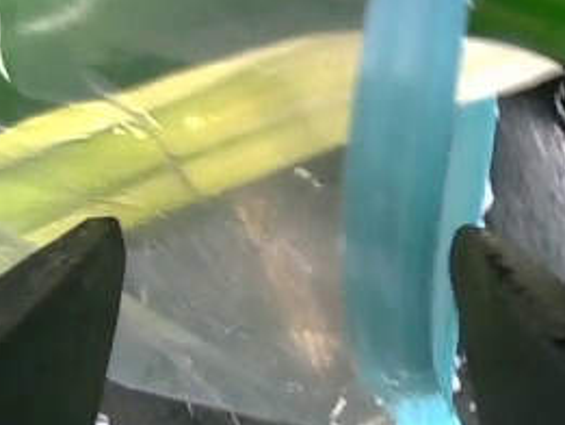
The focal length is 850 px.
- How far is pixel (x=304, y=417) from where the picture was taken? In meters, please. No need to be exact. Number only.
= 0.28
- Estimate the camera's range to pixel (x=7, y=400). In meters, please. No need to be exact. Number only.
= 0.10
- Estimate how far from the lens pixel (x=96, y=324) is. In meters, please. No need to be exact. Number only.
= 0.14
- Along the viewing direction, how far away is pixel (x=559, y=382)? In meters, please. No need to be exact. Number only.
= 0.09
